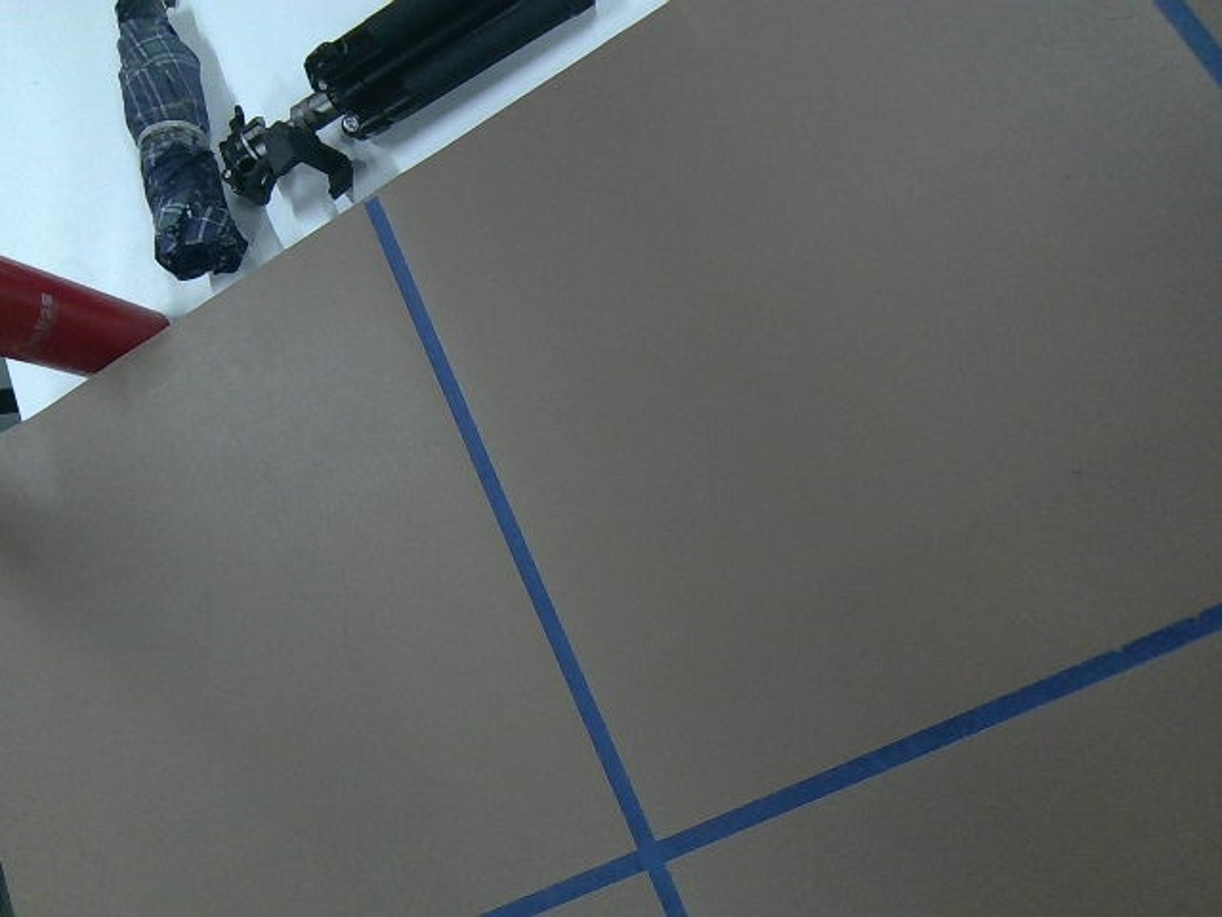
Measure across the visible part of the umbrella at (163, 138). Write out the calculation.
Physical size ~ 5.2 cm
Endpoints: (137, 144), (208, 129)
Size in the image = sqrt((208 - 137)**2 + (144 - 129)**2) = 73 px
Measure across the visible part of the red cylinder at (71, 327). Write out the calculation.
Physical size ~ 5.9 cm
Endpoints: (57, 368), (85, 287)
Size in the image = sqrt((85 - 57)**2 + (368 - 287)**2) = 86 px
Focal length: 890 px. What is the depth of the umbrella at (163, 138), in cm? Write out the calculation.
Depth = focal length * physical size / size in the image = 890 * 5.2 / 73 = 63.4 cm
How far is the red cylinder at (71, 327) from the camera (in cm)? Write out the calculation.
Depth = focal length * physical size / size in the image = 890 * 5.9 / 86 = 61.1 cm
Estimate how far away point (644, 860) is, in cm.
43.7
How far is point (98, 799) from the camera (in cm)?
54.2
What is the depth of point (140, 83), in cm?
66.9
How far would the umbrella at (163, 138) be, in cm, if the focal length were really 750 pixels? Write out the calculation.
Depth = focal length * physical size / size in the image = 750 * 5.2 / 73 = 53.4 cm
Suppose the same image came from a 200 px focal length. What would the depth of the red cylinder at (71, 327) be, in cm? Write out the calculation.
Depth = focal length * physical size / size in the image = 200 * 5.9 / 86 = 13.7 cm
